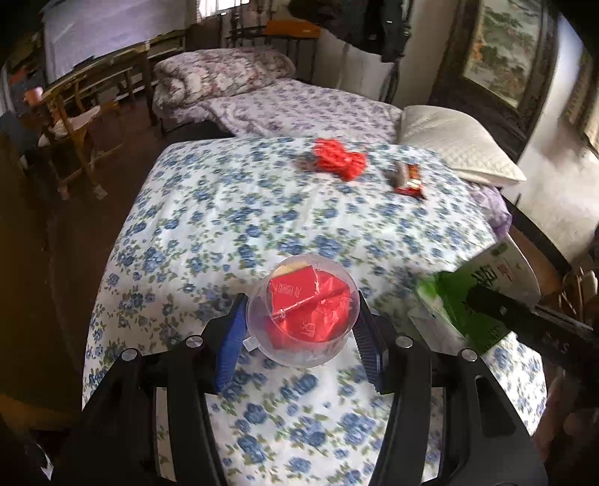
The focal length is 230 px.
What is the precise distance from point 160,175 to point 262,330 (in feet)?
0.85

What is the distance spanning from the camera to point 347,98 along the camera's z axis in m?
1.03

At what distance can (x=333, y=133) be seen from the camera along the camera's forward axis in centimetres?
65.3

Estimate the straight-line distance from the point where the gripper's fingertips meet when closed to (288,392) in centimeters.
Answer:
6.9

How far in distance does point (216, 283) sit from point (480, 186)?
0.65 m

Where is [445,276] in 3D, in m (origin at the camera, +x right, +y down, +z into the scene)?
(0.107, 0.027, 0.144)

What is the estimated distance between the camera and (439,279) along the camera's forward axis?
5.76 inches

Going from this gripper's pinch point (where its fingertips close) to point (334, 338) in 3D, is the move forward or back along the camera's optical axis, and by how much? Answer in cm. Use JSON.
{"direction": "back", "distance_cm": 4.4}

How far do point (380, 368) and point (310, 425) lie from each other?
98mm

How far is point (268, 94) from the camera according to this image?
107.0 centimetres

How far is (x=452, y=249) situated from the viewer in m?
0.22

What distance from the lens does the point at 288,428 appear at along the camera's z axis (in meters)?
0.11

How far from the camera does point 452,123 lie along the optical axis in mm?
621

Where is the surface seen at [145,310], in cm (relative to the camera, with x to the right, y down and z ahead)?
(-12.8, 5.9, 15.3)

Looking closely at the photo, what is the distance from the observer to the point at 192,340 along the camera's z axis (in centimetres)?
7.2

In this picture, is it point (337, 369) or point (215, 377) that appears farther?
point (337, 369)

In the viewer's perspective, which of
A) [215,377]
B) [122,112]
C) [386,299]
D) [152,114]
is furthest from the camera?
[122,112]

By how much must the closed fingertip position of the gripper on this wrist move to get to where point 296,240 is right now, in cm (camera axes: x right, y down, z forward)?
(-0.3, -3.4, 8.1)

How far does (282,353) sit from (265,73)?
1.41m

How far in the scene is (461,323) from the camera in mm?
119

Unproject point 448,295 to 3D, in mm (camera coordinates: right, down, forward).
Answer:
(105, 40, 136)

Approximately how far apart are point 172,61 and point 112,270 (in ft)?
4.17

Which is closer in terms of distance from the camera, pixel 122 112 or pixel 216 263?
pixel 216 263

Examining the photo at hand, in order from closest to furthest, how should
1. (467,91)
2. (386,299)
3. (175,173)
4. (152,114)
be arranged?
(386,299)
(175,173)
(467,91)
(152,114)

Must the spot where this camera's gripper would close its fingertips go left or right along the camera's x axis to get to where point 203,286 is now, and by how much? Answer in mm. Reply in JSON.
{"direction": "left", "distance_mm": 79}

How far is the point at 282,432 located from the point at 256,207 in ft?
0.67

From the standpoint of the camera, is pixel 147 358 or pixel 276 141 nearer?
pixel 147 358
